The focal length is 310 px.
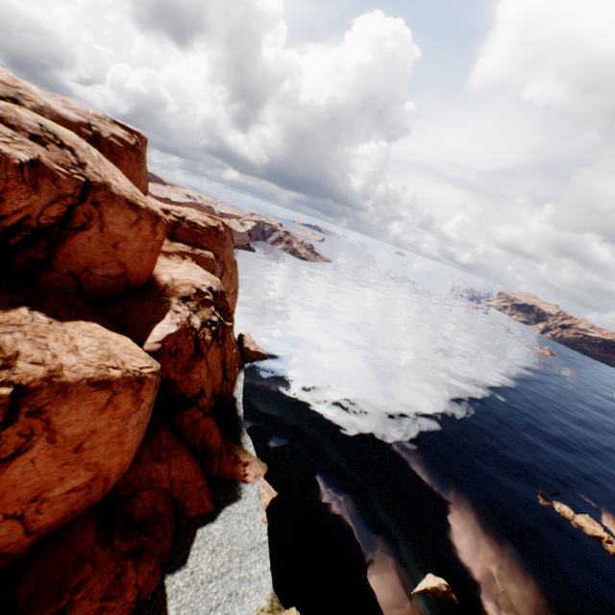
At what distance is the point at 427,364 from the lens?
246 ft

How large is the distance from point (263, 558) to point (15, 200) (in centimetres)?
3106

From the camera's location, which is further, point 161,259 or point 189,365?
point 161,259

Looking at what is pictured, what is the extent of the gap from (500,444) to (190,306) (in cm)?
5466

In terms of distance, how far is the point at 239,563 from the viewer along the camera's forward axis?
926 inches

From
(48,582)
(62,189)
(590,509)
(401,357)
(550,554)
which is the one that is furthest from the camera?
(401,357)

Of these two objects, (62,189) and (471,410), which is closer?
(62,189)

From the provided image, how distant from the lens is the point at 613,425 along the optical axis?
7712cm

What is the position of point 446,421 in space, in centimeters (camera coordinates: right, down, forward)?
(2420, 1985, 5359)

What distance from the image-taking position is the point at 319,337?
69.2 m

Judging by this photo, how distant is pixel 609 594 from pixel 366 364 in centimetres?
4156

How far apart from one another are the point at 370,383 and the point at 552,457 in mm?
33300

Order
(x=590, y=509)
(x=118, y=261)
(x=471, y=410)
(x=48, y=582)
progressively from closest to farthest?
1. (x=48, y=582)
2. (x=118, y=261)
3. (x=590, y=509)
4. (x=471, y=410)

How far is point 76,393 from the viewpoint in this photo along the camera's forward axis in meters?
16.9

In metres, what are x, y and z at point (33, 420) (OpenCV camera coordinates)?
(-13.69, 5.63, 15.34)

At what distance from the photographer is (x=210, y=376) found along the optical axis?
31844 mm

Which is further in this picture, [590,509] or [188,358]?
[590,509]

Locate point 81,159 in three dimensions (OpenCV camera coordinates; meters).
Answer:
(-17.18, -11.20, 23.34)

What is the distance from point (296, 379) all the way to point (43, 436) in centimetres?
3724

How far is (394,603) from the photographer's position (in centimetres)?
2503

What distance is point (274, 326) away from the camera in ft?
221

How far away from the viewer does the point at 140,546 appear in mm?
19797

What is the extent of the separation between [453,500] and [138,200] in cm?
4739
